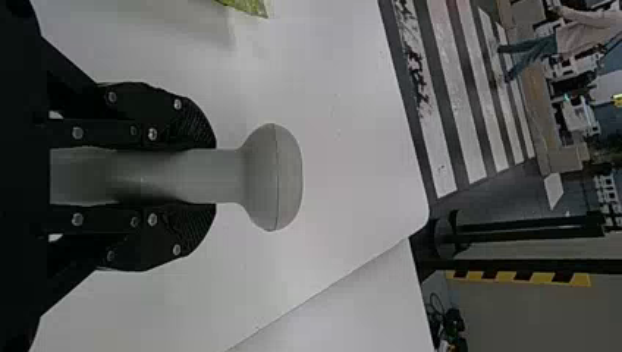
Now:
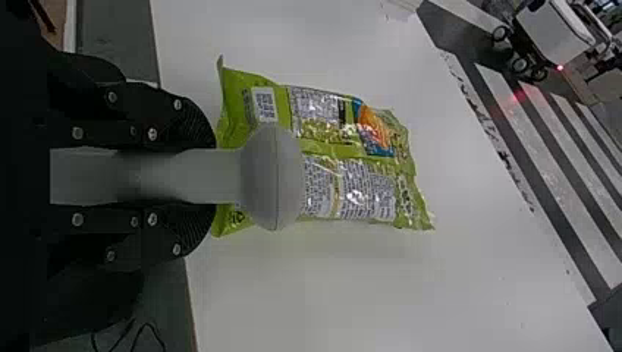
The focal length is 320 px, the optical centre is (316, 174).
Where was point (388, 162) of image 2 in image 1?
out of view
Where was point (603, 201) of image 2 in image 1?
[488, 117]
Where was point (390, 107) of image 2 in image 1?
out of view
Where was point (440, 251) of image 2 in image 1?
[279, 58]
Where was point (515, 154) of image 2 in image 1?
[429, 58]
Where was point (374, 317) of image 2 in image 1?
[180, 84]
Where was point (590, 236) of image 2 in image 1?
[469, 142]
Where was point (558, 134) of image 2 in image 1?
[472, 49]
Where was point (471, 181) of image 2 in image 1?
[337, 14]
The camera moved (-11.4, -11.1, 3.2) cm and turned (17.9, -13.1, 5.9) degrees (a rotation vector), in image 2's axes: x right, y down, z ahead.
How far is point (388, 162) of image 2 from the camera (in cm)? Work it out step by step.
In image 1: out of view, so can't triangulate
Depth by eye ≈ 33.3 cm
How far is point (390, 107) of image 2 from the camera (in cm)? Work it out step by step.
In image 1: out of view, so can't triangulate
Depth by eye ≈ 50.2 cm
